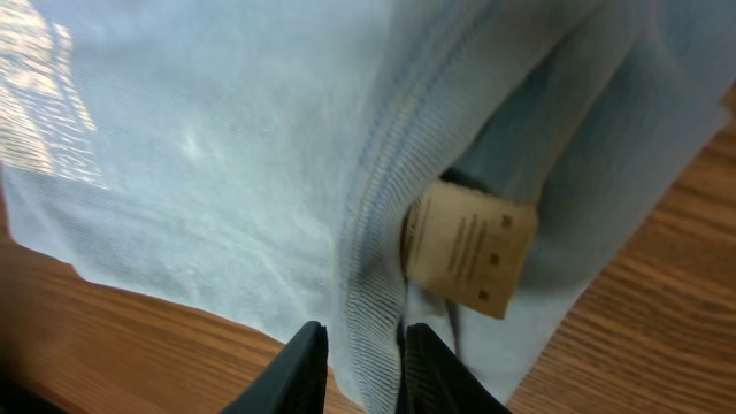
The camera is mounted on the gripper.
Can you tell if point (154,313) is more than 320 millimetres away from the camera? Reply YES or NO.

NO.

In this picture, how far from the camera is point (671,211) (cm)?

Approx. 10.6 centimetres.

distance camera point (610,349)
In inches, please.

Approx. 5.0 inches.

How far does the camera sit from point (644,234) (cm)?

Approx. 11.1 centimetres.

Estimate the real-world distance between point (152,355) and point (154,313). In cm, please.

Approx. 4.0 centimetres.

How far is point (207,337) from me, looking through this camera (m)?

Approx. 0.209 metres.

